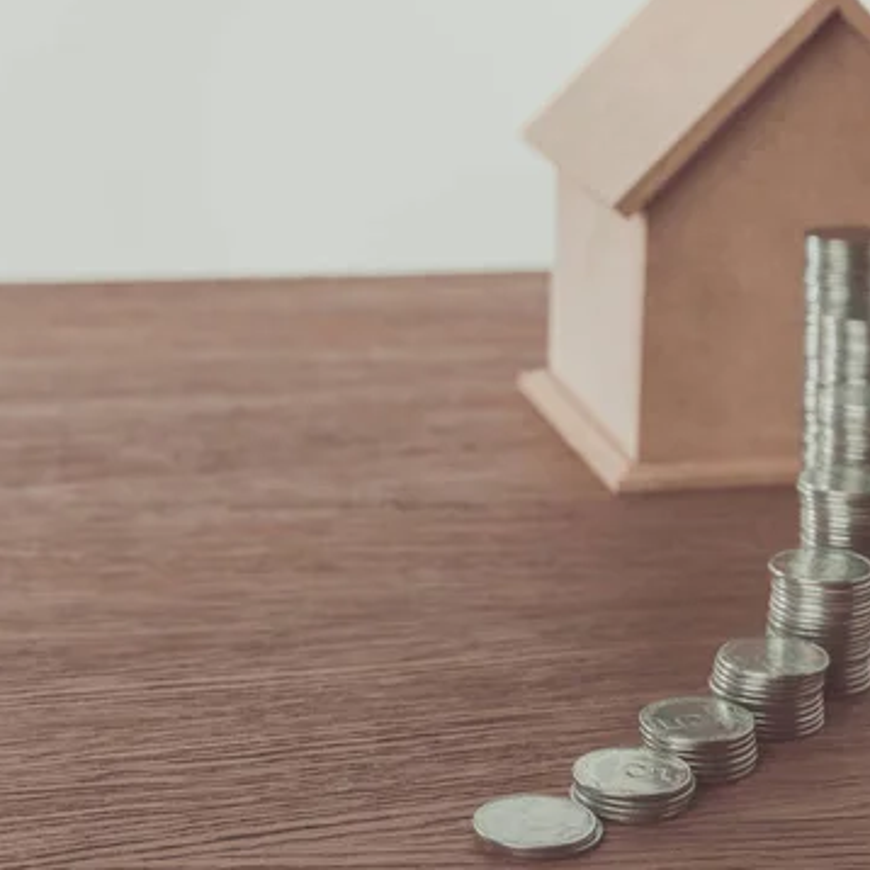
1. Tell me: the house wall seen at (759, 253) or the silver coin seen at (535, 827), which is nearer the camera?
the silver coin
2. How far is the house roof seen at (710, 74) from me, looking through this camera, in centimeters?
94.6 cm
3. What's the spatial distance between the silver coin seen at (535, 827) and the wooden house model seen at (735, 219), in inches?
9.9 in
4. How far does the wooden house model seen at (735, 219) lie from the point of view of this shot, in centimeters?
94.3 cm
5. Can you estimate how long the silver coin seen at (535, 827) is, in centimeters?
2.6 cm
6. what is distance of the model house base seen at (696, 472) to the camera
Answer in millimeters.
950 mm
